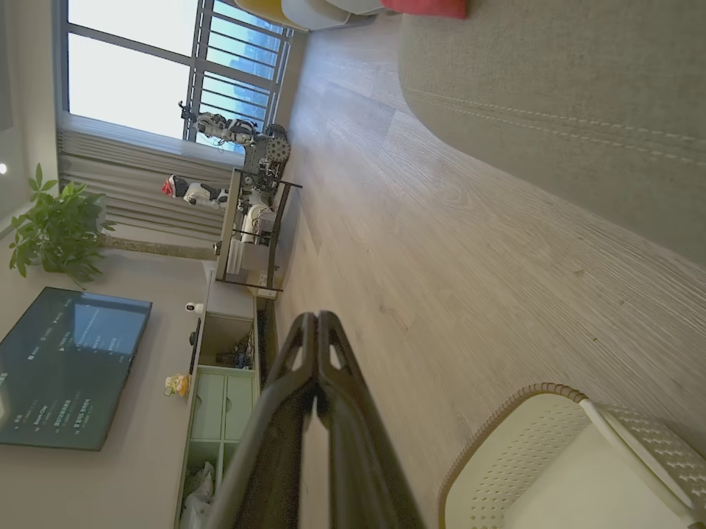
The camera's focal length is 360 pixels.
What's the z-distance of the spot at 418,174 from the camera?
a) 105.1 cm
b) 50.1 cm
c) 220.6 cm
a
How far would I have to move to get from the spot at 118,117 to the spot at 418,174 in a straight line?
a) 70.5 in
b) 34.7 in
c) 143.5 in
c
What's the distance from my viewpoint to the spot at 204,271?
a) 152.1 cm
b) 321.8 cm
b
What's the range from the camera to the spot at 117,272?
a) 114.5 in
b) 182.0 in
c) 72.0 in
a
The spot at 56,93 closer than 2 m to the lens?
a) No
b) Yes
a
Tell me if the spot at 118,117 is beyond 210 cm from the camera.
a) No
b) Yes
b
